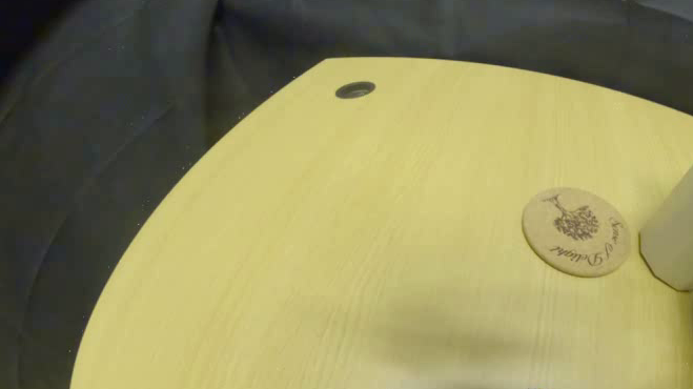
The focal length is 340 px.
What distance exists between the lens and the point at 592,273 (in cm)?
18.4

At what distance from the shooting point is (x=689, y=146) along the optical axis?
26.7 centimetres

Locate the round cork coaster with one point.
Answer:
(576, 231)

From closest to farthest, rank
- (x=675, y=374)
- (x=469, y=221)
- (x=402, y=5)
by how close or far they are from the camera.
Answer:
(x=675, y=374) < (x=469, y=221) < (x=402, y=5)

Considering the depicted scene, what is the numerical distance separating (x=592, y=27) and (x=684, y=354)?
54.4 cm

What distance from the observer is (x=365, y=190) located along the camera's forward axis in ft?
0.994

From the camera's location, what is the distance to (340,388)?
0.180m

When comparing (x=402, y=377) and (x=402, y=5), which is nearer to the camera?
(x=402, y=377)

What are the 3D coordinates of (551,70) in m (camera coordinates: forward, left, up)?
(0.474, -0.325, 0.266)

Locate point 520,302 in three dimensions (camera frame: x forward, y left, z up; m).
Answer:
(0.192, -0.115, -0.081)

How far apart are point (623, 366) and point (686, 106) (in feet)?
1.828

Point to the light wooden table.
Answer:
(327, 274)

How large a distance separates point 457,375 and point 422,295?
68 millimetres

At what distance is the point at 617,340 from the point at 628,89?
51.2cm

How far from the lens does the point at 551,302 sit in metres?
0.184

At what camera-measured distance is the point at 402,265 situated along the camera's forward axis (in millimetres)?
240

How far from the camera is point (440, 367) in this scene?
17.4 centimetres

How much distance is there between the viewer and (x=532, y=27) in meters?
0.443

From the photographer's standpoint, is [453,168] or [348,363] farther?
[453,168]
